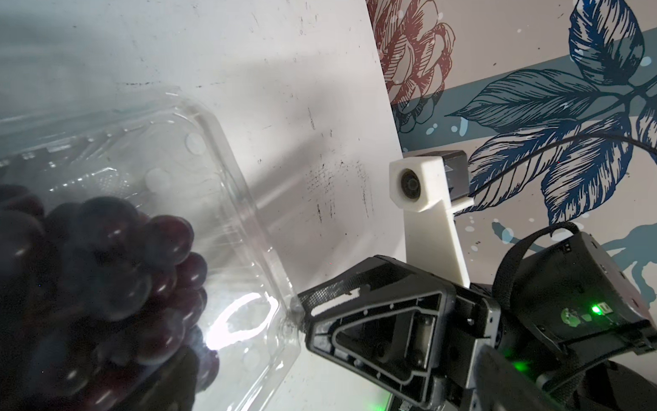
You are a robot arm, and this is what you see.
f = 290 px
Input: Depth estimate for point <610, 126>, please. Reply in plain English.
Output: The camera sees point <610, 126> at a depth of 14.2 inches.
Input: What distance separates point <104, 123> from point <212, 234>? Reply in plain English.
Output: The straight-line distance between point <104, 123> and point <212, 234> is 3.2 inches.
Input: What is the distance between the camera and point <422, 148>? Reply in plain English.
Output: The depth of point <422, 148> is 20.6 inches.
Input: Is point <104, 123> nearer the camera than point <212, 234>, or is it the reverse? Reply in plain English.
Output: From the camera's viewpoint, the closer of point <104, 123> and point <212, 234> is point <104, 123>.
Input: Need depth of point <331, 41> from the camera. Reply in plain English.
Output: From where the picture was taken, point <331, 41> is about 12.8 inches away.
